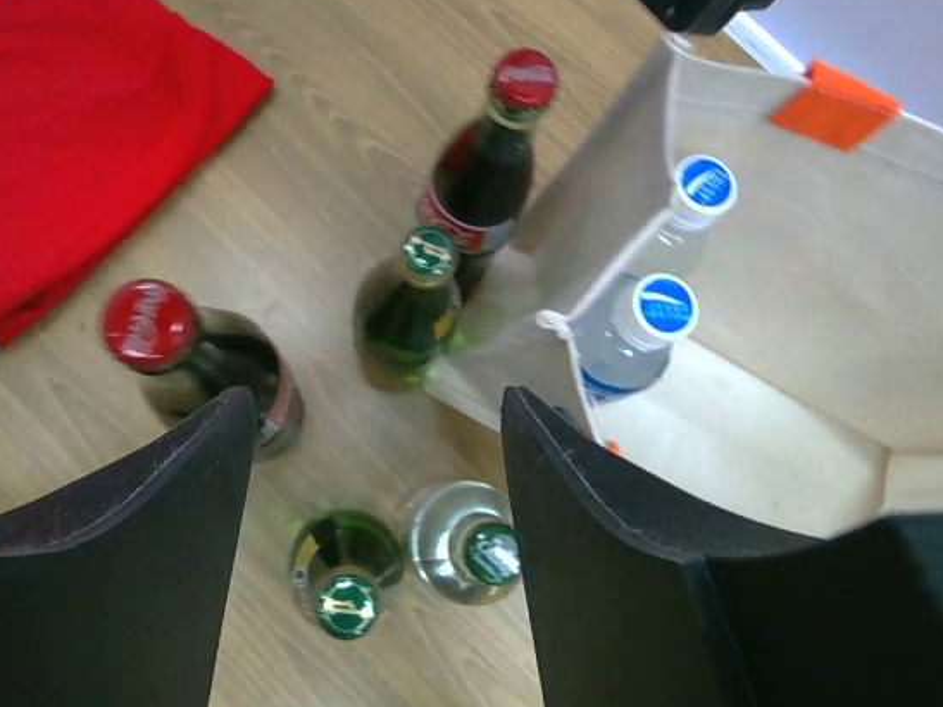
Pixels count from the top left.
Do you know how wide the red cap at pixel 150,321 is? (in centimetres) 2.6 cm
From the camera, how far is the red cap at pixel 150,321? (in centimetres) 19.5 cm
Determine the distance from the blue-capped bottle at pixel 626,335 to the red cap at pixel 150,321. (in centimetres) 20.0 cm
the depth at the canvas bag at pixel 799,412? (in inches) 19.7 in
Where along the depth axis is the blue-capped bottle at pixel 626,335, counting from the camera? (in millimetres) 297 mm
